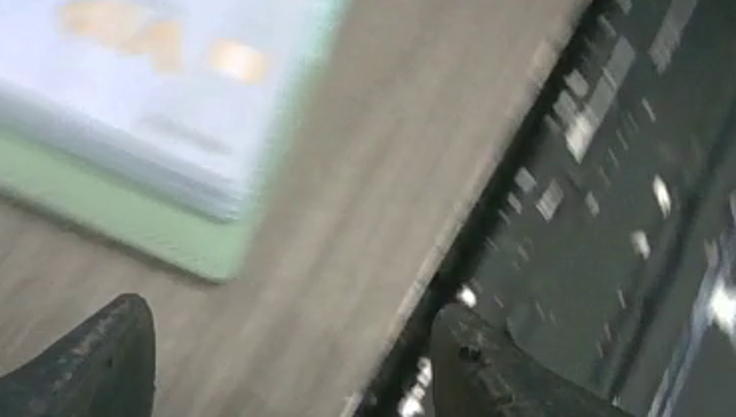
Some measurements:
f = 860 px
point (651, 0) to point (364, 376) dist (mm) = 142
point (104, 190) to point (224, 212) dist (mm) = 27
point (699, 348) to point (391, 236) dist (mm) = 88
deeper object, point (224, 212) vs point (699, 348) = point (699, 348)
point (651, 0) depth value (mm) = 259
